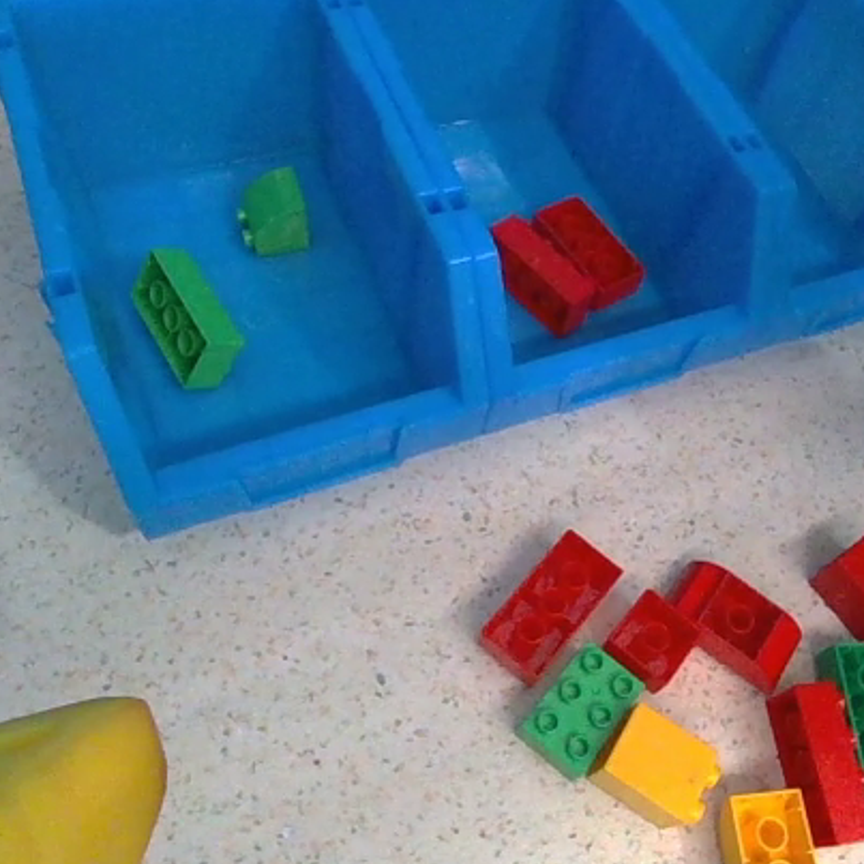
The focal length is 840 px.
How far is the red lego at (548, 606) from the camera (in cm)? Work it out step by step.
Physical size: about 3.2 cm
Endpoints: (521, 584), (578, 630)
Size in pixels = sqrt((578 - 521)^2 + (630 - 584)^2) = 73 px
Depth = focal length * physical size / size in pixels = 840 * 3.2 / 73 = 36.8 cm
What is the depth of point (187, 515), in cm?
33.9
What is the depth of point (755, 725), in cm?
37.6
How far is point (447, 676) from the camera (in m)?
0.363
